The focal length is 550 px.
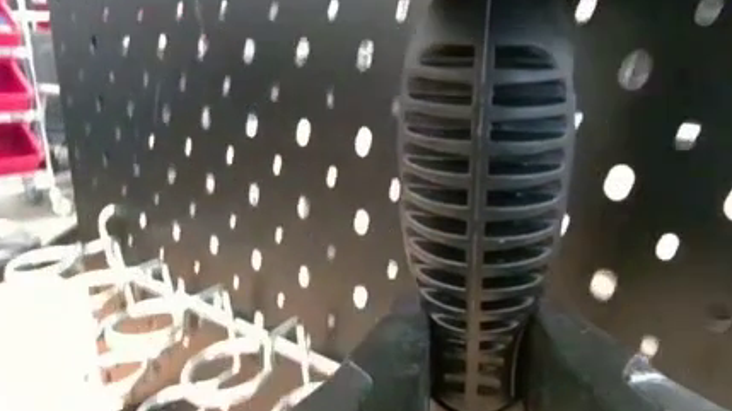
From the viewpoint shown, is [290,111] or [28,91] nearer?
[290,111]

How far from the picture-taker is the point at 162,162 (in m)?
0.233

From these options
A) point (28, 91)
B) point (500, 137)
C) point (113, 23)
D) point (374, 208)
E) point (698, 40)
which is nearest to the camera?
point (500, 137)

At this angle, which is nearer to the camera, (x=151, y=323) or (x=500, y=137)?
(x=500, y=137)

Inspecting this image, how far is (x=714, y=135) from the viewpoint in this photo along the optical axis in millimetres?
103

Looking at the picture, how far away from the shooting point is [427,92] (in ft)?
0.260

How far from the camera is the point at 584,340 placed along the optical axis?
79 mm

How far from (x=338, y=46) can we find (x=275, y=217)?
6.4 centimetres

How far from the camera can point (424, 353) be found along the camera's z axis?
76mm

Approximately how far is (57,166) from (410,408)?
395.7 centimetres

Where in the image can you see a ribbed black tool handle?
[478, 176]

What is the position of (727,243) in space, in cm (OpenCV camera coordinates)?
(7.4, 0.8, 10.5)

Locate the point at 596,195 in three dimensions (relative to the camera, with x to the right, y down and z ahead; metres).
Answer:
(0.052, -0.002, 0.120)

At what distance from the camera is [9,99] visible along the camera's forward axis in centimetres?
329.8

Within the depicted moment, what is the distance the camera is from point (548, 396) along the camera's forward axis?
0.077 m

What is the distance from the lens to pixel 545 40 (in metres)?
0.074

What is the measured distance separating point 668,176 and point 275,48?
122 mm

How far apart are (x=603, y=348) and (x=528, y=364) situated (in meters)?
0.014
